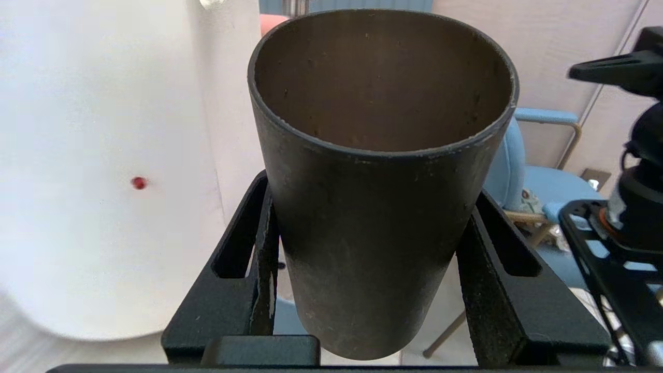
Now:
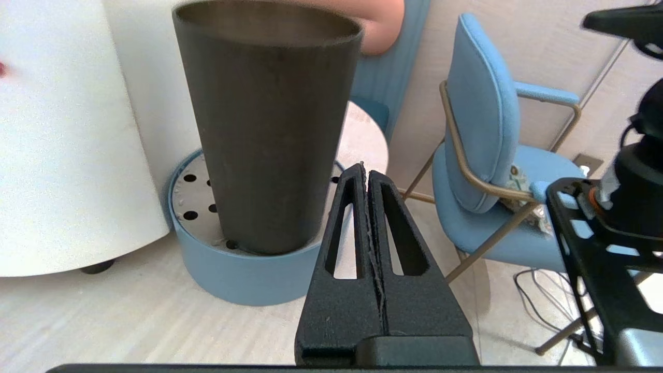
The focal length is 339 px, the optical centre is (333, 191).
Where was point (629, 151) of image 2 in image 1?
[630, 174]
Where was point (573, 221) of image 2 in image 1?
[588, 242]
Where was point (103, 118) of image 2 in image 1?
[202, 205]
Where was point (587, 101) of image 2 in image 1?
[585, 119]
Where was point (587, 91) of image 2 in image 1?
[584, 109]
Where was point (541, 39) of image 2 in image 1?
[533, 67]
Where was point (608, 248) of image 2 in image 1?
[625, 266]
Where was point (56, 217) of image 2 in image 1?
[159, 286]
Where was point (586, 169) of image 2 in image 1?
[595, 182]
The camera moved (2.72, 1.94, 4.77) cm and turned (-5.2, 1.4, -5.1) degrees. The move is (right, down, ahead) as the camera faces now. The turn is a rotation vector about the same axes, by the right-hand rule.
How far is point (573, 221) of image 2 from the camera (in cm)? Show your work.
Same point in image 1: (588, 242)
Lens distortion: small
With the camera's turn undone = (588, 242) rotated by (5.2, -1.4, 5.1) degrees = (568, 232)
Disparity in y = 232 − 221 = 11 px
Pixels from centre = 232 − 191 = 41 px
Depth = (focal length × move down − pixels from centre × move ahead) ÷ disparity = (339 × 1.94 − 41 × 4.77) ÷ 11 = (657.66 − 195.57) ÷ 11 = 462.09 ÷ 11 = 42.0 cm
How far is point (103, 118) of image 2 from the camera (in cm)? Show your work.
Same point in image 1: (202, 205)
Lens distortion: small
With the camera's turn undone = (202, 205) rotated by (5.2, -1.4, 5.1) degrees = (193, 162)
Disparity in x = 193 − 103 = 90 px
Pixels from centre = 193 − 333 = -140 px
Depth = (focal length × move right − pixels from centre × move ahead) ÷ disparity = (339 × 2.72 − (-140) × 4.77) ÷ 90 = (922.08 − (-667.8)) ÷ 90 = 1589.88 ÷ 90 = 17.7 cm
